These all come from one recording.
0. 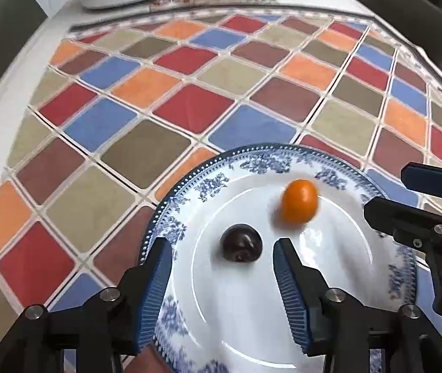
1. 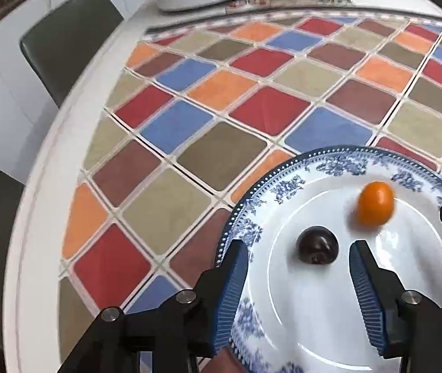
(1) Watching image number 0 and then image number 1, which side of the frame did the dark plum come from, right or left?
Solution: left
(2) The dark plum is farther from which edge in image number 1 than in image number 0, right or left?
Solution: left
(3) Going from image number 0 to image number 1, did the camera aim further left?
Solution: yes
